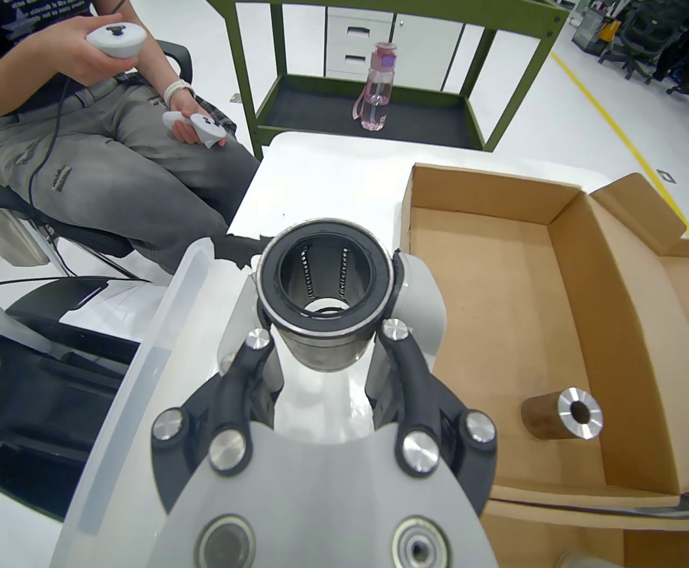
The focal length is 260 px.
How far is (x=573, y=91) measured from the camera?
6.380 ft

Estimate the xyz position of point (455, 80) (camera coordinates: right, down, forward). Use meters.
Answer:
(0.886, -1.432, 1.831)

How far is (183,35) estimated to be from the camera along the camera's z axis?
2.199 meters

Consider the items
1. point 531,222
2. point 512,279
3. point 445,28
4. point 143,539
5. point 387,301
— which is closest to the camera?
point 387,301

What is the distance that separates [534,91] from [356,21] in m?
1.544

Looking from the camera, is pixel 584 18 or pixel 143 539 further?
pixel 584 18

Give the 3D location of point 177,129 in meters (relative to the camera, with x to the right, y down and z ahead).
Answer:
(-0.318, -0.286, 0.499)

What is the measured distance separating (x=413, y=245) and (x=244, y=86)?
0.590 m

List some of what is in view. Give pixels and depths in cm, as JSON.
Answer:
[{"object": "small steel bushing", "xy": [562, 413], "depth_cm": 18.6}, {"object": "black-rimmed hollow steel bearing sleeve", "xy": [325, 347], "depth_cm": 10.2}]

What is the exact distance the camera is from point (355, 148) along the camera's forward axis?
0.436 metres

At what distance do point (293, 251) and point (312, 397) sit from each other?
0.601 feet

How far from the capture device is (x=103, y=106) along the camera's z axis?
1.604ft

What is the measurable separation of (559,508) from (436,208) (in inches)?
12.63

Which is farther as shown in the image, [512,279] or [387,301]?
[512,279]

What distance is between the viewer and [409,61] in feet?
4.813

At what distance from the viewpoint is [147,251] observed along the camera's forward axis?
49.6 centimetres

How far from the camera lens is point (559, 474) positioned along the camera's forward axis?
7.98 inches

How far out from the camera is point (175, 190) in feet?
1.550
